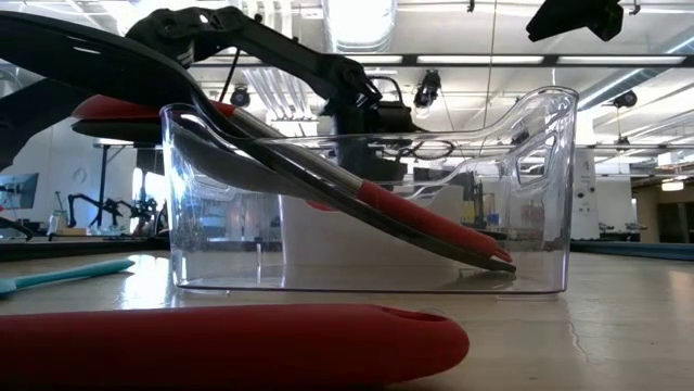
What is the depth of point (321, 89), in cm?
56.2
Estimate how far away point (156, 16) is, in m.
0.436
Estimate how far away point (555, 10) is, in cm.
40.4
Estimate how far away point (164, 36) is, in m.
0.437
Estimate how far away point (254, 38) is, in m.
0.503
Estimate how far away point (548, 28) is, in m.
0.432
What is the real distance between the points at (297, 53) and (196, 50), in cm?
14.9
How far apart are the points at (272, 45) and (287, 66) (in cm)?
3.7
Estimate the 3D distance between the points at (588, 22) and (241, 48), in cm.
45.4
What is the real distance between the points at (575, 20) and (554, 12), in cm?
3.6
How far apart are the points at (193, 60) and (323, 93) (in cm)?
19.8
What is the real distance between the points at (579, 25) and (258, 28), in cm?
41.6
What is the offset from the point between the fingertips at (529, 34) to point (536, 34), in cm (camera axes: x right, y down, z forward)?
0.9, -0.1, 0.3
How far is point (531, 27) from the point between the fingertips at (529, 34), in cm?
1.3
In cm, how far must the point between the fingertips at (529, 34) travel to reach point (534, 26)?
1.4
